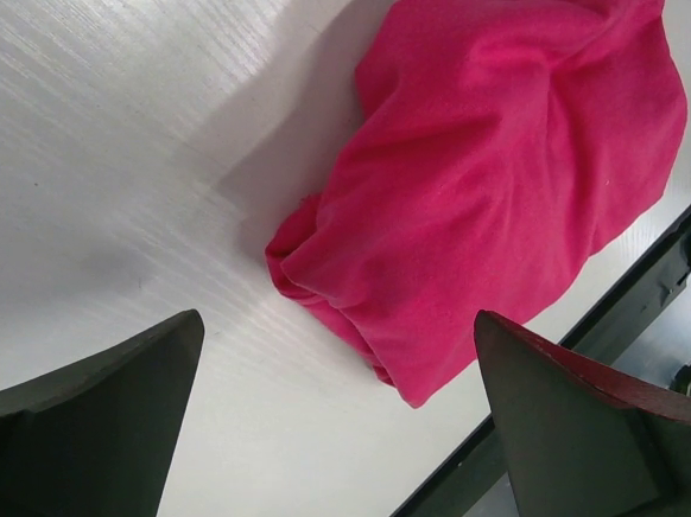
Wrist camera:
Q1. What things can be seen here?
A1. A crumpled pink cloth, a pale surface, a dark strip along its edge and two dark gripper fingers.

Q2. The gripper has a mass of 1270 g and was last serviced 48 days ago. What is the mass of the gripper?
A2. 1270 g

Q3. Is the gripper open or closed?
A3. The gripper is open.

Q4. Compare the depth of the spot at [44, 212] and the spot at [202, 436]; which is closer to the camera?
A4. The spot at [44, 212].

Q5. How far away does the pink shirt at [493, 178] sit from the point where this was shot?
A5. 145 millimetres.

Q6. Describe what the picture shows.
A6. A bunched-up, bright pink piece of fabric lies on a whitish surface, with two dark gripper fingers spread apart in the foreground.

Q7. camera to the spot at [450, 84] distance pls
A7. 127 millimetres.

